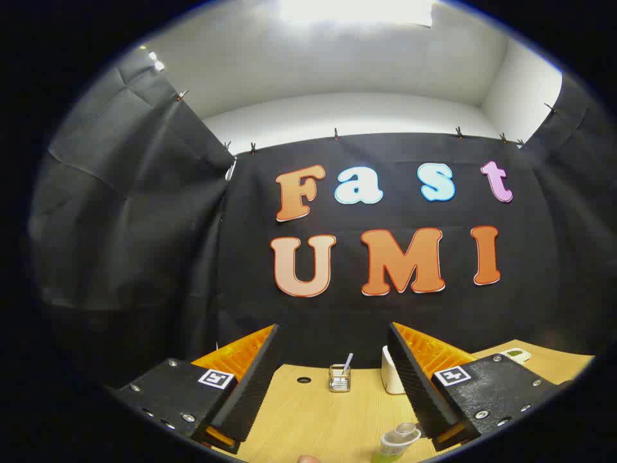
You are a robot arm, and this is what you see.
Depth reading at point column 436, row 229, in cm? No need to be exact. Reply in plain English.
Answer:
About 80 cm.
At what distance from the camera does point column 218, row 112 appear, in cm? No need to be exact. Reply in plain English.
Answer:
Close to 202 cm.
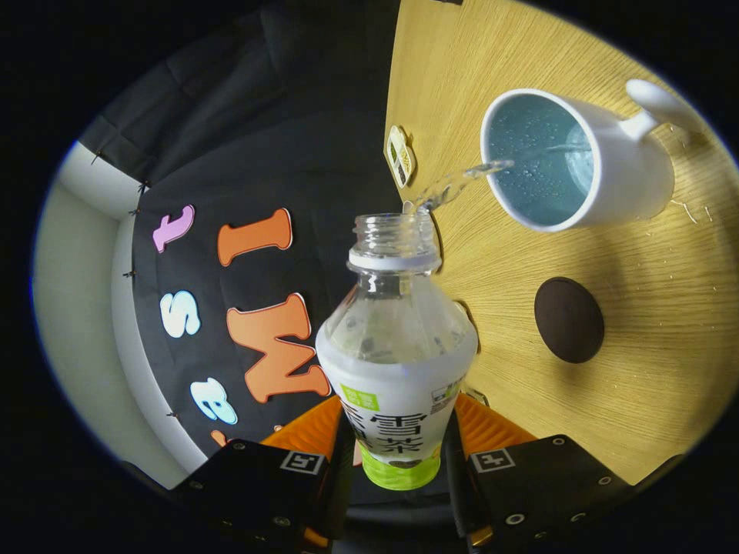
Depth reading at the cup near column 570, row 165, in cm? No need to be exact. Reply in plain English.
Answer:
About 15 cm.
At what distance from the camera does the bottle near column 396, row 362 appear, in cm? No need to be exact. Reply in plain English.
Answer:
Close to 7 cm.
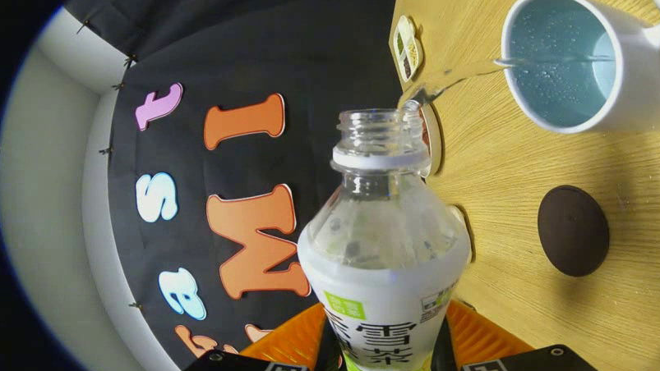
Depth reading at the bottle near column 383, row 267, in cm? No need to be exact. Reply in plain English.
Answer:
About 7 cm.
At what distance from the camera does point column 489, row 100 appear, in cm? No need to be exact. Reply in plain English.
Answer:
Close to 31 cm.
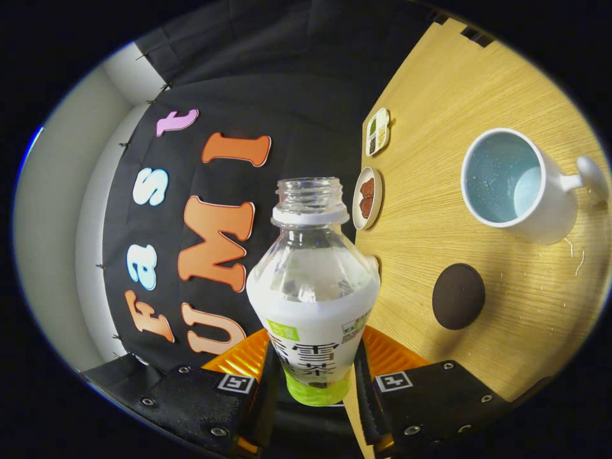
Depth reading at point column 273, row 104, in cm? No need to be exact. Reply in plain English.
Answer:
About 82 cm.
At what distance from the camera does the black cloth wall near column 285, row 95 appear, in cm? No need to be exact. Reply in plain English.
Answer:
Close to 82 cm.
